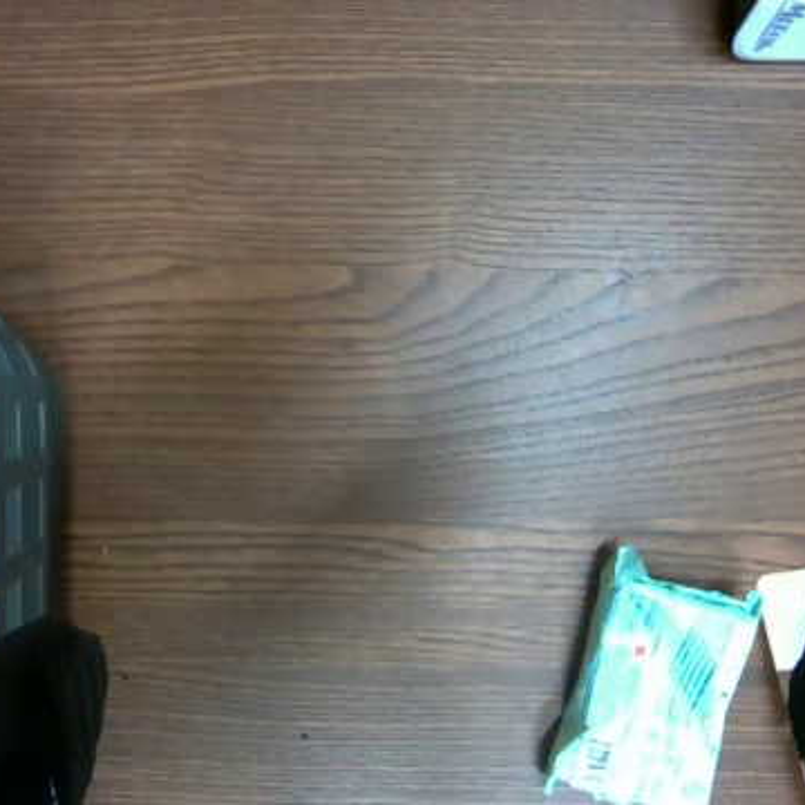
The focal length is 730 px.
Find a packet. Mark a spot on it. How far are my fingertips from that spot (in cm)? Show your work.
Where the fingertips would meet: pixel (431, 661), depth: about 9.5 cm
Packet: pixel (671, 633), depth: about 32.5 cm
Ahead = object depth - fingertip depth = 32.5 - 9.5 = 23.0 cm
Right of the fingertips: about 10.5 cm
Down from the fingertips: about 6.9 cm
Straight-line distance = sqrt(ahead^2 + right^2 + down^2) = sqrt(23.0^2 + 10.5^2 + 6.9^2) = 26.2 cm
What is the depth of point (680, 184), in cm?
34.9
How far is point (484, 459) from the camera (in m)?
0.349
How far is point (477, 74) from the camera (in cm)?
34.4
